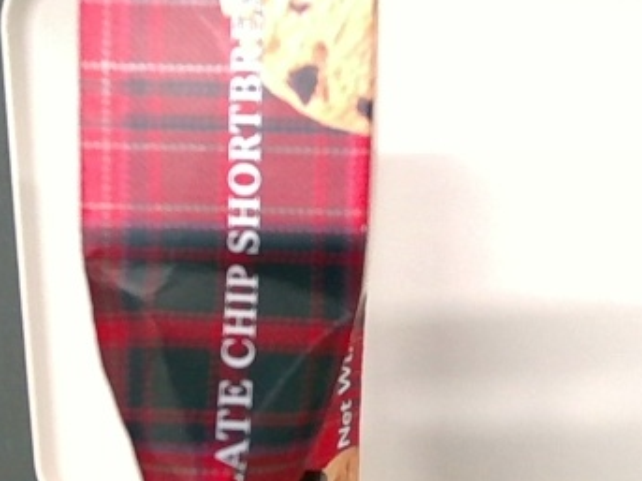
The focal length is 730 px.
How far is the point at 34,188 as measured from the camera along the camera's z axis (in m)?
0.323

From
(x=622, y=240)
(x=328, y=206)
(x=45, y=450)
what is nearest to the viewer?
(x=328, y=206)

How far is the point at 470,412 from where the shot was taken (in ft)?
0.999

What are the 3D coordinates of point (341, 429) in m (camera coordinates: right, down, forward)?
(0.004, 0.041, 0.156)

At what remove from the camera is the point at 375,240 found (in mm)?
307

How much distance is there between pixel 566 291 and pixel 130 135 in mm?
248

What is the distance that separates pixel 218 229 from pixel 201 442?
25 mm

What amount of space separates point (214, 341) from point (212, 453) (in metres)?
0.014

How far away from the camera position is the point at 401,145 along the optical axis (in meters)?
0.304

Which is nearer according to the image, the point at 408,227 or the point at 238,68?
the point at 238,68

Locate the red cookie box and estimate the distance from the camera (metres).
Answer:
[218,186], 0.084 metres

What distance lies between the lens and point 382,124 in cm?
30.4

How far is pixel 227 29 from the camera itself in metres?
0.085

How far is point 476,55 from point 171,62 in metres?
0.234

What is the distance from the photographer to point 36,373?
325 millimetres

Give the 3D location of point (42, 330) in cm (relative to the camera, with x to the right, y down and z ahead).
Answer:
(-12.6, 4.1, 32.5)

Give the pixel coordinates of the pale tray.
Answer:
[611,219]

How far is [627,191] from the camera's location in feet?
0.961
